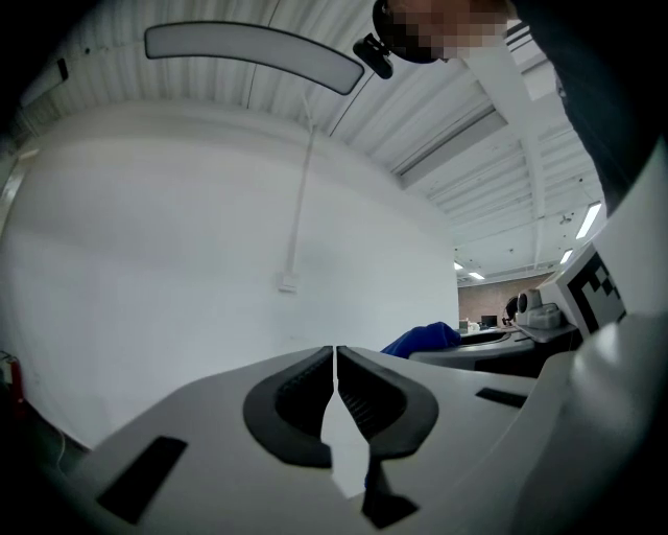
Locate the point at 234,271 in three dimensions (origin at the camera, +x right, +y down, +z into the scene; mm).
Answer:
(-437, 6, 627)

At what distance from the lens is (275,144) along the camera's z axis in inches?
32.51

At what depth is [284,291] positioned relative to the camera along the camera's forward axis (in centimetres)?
71.8

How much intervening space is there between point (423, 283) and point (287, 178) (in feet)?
4.264

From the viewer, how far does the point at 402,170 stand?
4.495 ft

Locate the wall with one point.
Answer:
[157,261]

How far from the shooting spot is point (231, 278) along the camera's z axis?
0.615 metres

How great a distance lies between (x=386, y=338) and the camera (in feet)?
3.121

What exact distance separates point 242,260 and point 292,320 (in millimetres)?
358

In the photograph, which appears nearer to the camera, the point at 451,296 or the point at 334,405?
the point at 334,405

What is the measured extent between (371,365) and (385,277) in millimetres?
1014

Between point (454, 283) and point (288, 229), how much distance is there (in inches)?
73.74

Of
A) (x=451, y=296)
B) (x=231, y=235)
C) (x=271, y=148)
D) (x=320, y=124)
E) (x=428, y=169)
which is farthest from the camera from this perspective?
(x=451, y=296)

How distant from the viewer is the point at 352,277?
0.908 meters

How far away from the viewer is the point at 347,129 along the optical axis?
102.7 centimetres

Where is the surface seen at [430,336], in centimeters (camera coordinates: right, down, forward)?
(8.0, 5.6, 11.3)

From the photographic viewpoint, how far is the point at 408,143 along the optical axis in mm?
1080

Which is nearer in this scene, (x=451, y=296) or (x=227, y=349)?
(x=227, y=349)
